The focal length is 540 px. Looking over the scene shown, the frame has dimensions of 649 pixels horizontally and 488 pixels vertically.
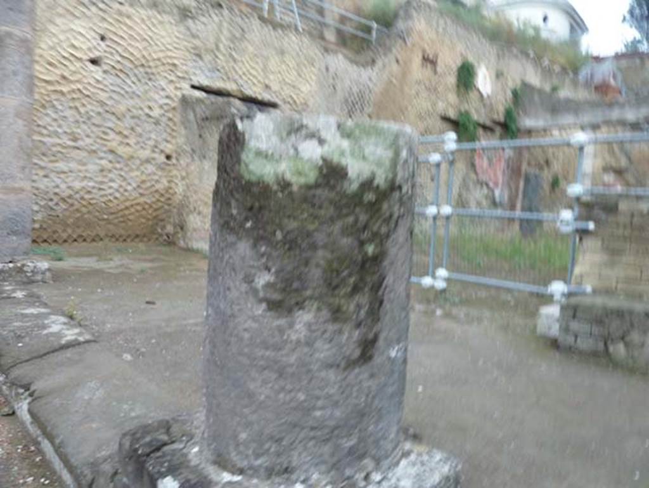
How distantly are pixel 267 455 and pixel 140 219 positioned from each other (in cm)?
578

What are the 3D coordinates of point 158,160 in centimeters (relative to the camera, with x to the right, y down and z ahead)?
(-202, -101, 654)

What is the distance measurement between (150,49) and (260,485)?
20.4 ft

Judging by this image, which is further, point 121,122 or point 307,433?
point 121,122

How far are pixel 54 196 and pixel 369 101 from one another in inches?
221

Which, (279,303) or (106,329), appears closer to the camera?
(279,303)

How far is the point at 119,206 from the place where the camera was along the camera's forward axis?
6258mm

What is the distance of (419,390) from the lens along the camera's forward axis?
233 centimetres

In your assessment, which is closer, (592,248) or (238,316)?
(238,316)

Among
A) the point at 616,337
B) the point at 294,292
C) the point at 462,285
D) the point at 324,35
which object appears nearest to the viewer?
the point at 294,292

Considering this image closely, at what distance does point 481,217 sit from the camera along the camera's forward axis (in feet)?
15.6

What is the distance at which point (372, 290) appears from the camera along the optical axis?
1177 mm

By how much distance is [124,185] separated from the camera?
6.28 m

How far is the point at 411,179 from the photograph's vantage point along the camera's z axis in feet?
4.09

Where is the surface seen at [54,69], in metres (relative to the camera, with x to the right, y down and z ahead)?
(-2.81, -1.81, 5.59)

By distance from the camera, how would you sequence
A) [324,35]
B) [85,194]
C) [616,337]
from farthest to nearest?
[324,35], [85,194], [616,337]

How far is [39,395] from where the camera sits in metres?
2.02

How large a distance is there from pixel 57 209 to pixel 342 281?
5.49 meters

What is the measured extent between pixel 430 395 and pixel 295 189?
4.87 feet

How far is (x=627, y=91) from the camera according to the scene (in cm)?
1169

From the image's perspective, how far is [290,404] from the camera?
1146 mm

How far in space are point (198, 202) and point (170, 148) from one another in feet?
2.49

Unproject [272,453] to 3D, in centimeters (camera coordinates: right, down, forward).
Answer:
(-11, 45, 116)
